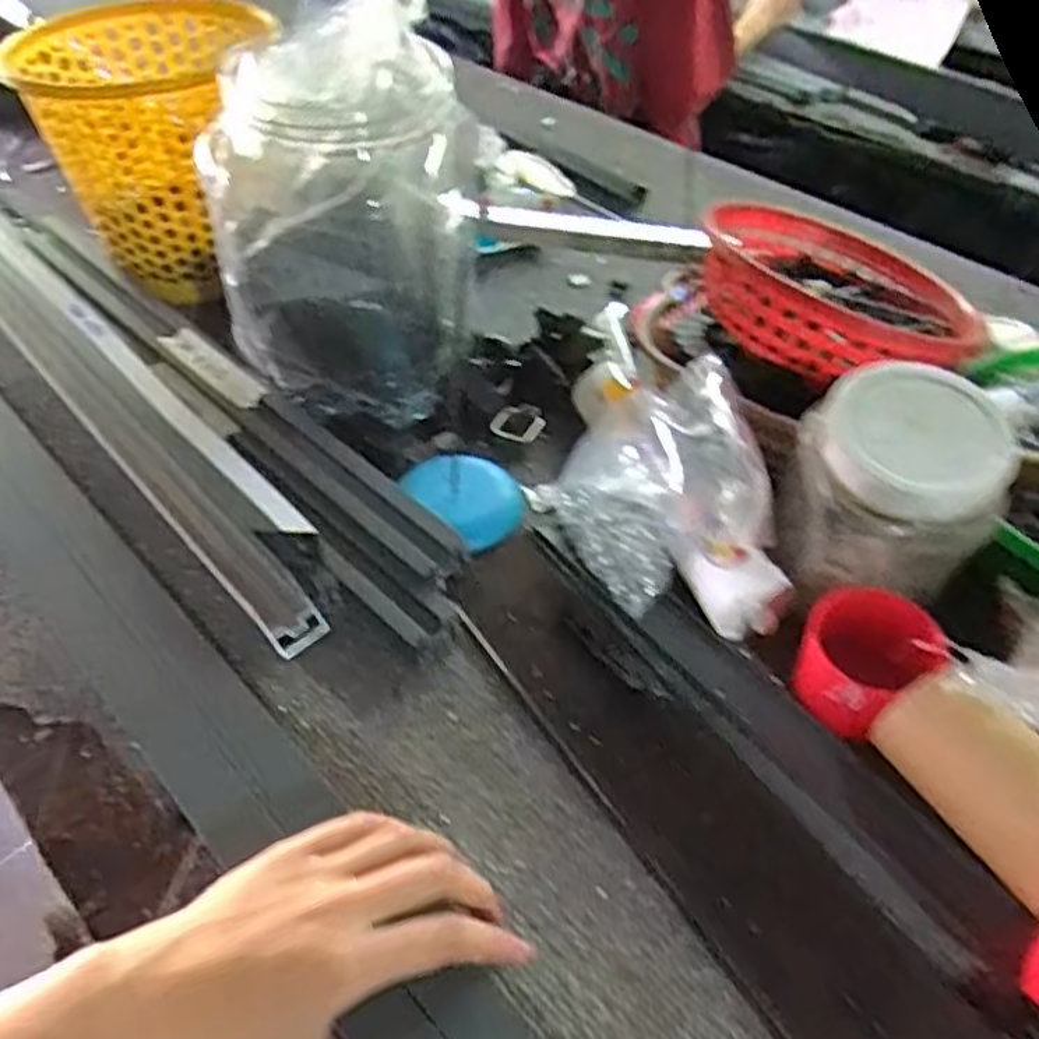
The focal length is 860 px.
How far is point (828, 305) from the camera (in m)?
0.53
